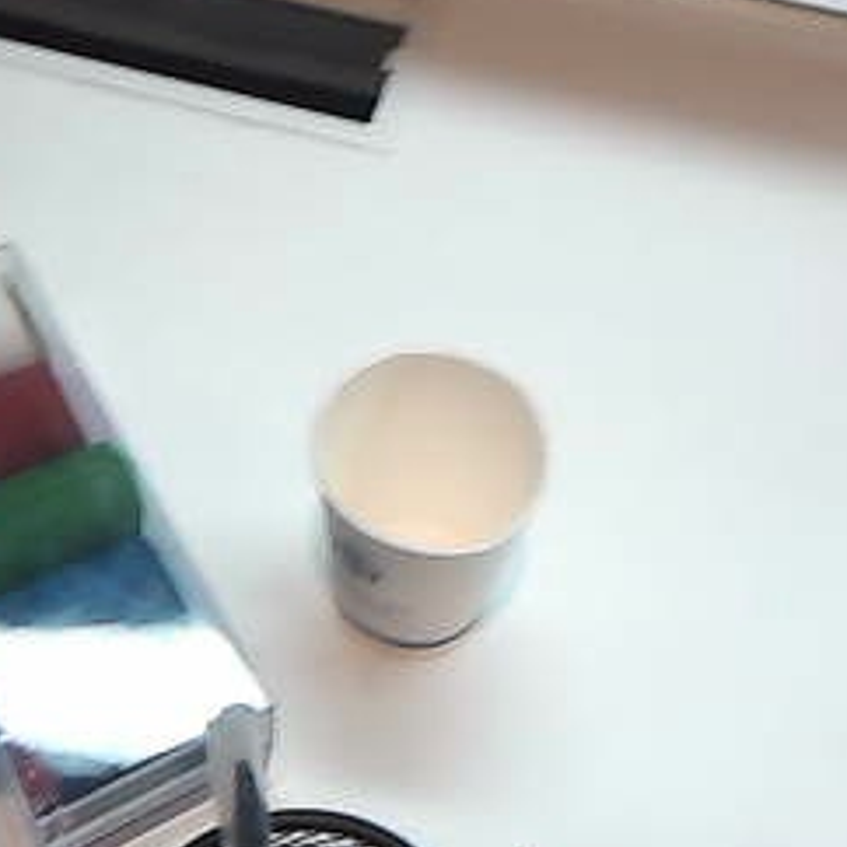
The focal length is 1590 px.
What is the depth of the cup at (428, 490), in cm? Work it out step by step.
Physical size ≈ 9.3 cm
Endpoints: (428, 355), (428, 645)
Apparent size = 645 − 355 = 290 px
Distance from the camera = focal length × physical size / apparent size = 1590 × 9.3 / 290 = 51.0 cm
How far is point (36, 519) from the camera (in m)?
0.502
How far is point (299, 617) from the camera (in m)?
0.532
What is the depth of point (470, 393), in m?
0.497
